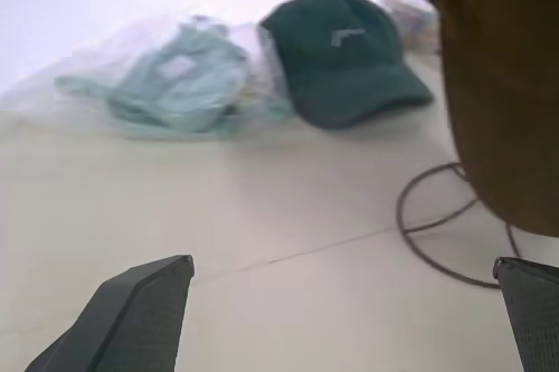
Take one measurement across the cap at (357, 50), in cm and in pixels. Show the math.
Actual size ≈ 15.0 cm
Edge pixels: (286, 79), (398, 35)
Size in the image = sqrt((398 - 286)^2 + (79 - 35)^2) = 120 px
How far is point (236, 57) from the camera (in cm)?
50.4
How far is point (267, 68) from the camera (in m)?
0.510
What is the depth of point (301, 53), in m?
0.508
